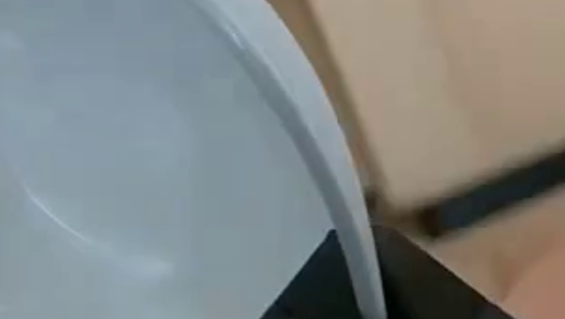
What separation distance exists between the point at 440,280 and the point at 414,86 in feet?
0.387

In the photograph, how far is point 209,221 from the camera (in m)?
0.128

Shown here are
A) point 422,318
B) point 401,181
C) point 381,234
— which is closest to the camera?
point 422,318

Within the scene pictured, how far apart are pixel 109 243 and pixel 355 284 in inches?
3.06

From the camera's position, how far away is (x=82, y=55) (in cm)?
12.2

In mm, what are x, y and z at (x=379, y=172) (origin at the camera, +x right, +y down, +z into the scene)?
(30, 4, 187)

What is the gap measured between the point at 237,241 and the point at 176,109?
0.030m

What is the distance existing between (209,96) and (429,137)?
0.309ft

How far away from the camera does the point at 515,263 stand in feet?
0.986

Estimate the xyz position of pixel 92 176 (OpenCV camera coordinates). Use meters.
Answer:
(-0.042, 0.004, 0.135)

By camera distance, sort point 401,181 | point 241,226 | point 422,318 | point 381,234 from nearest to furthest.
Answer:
point 422,318, point 381,234, point 241,226, point 401,181

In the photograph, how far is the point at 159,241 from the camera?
13.6 centimetres

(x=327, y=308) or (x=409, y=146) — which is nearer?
(x=327, y=308)

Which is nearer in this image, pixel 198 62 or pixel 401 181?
pixel 198 62

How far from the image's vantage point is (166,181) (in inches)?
5.12

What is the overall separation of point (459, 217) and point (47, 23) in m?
0.111

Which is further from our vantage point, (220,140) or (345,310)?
(220,140)

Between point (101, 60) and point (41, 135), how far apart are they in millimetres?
25

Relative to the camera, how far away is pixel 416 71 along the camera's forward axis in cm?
19.1

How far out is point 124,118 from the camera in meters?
0.127

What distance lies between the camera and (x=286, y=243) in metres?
0.118

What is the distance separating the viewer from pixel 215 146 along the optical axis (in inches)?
4.75

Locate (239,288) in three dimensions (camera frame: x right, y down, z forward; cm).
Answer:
(-0.9, 2.7, 12.7)
